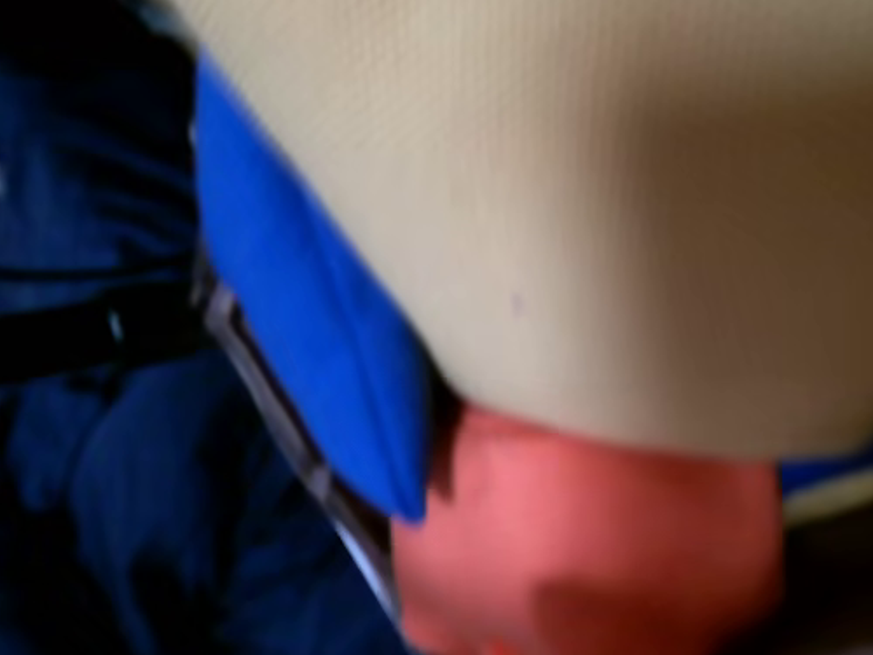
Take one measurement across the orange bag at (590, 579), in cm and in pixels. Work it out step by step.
Physical size ≈ 6.9 cm
Endpoints: (393, 541), (763, 613)
Apparent size = √((763 - 393)² + (613 - 541)²) = 377 px
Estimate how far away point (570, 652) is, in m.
0.097
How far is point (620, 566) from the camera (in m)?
0.095
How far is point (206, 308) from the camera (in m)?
0.192
